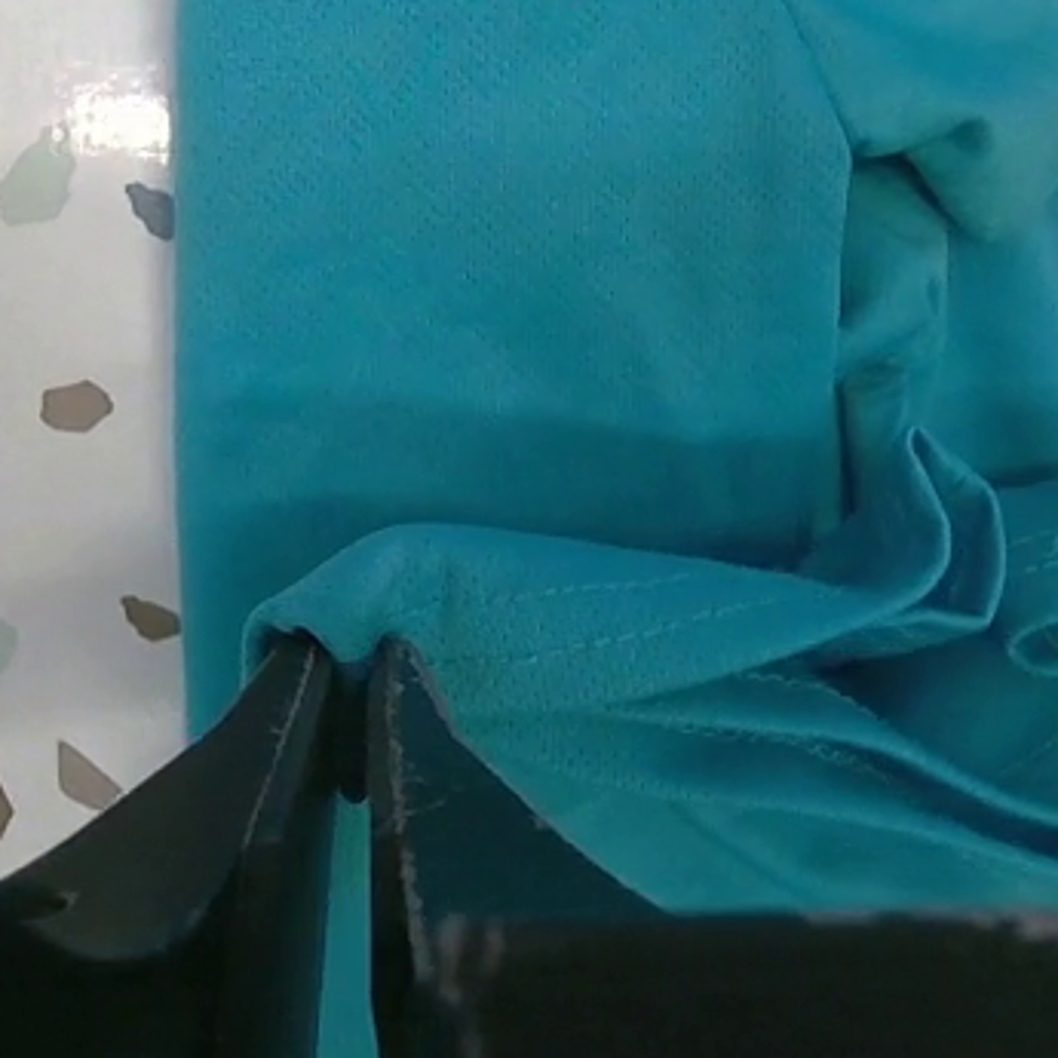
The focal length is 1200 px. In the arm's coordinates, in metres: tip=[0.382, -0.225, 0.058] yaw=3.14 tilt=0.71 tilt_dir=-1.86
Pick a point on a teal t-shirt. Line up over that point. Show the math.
Teal t-shirt: pixel (755, 161)
Spot straight below the gripper: (301, 577)
Offset right in the picture ≈ 0.068 m
Offset up in the picture ≈ 0.064 m
Picture right, in the arm's axes = (cos(yaw), sin(yaw)) = (cos(3.14), sin(3.14)) = (-1.000, 0.002)
Picture up, in the arm's axes = (-sin(yaw), cos(yaw)) = (-0.002, -1.000)
Move = offset right × picture right + offset up × picture up = 0.068 × (-1.000, 0.002) + 0.064 × (-0.002, -1.000) = (-0.068, -0.064) m
Target = tip + move = (0.382, -0.225) + (-0.068, -0.064) = (0.314, -0.289) m
Length of the move = √((-0.068)² + (-0.064)²) = 0.093 m
Lined up before the move (within 0.02 m)? 0.093 ≥ 0.02, so no
